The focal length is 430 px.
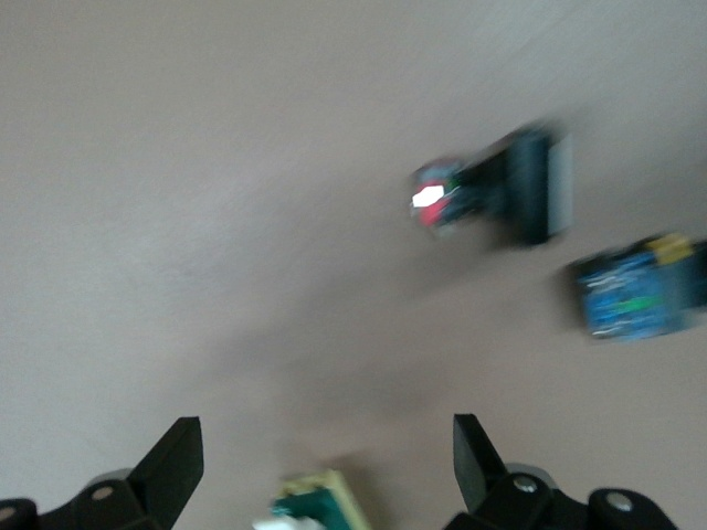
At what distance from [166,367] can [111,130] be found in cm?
15.3

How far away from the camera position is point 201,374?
11.18 inches

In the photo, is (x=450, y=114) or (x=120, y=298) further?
(x=120, y=298)

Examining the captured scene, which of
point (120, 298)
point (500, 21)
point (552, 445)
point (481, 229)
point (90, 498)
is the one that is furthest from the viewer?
point (120, 298)

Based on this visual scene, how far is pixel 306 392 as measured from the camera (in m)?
0.271

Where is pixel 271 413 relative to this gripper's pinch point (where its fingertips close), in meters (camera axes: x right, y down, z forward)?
(-0.045, 0.037, 0.118)

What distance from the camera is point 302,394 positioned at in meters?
0.272

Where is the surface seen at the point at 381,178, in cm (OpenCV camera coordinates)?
(1.3, -4.5, 21.9)

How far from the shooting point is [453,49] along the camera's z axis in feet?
0.635

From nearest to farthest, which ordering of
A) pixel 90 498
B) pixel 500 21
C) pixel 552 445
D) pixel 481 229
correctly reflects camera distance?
pixel 90 498 < pixel 500 21 < pixel 481 229 < pixel 552 445

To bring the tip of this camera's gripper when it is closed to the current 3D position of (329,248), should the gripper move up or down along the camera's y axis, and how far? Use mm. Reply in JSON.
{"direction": "up", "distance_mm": 70}

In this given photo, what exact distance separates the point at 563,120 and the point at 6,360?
0.403m

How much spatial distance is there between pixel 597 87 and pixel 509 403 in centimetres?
16.9

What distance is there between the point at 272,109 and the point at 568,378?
0.213 m

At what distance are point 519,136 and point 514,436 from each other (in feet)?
0.569

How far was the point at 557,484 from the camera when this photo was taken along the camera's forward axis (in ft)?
0.834

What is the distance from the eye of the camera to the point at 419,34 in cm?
19.4

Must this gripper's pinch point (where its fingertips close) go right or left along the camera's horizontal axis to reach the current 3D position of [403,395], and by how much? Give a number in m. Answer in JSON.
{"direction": "right", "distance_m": 0.039}

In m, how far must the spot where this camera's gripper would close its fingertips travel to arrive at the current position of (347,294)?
0.091

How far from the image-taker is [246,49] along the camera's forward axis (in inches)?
8.37

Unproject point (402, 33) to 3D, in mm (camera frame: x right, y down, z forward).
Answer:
(21, -108, 196)

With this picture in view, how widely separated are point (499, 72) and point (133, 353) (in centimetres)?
28.1

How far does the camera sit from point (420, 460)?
0.270m

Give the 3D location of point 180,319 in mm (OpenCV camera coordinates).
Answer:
(-113, 34, 274)

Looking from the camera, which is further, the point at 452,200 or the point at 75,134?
the point at 75,134

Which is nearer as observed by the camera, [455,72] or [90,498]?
[90,498]

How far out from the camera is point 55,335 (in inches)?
11.82
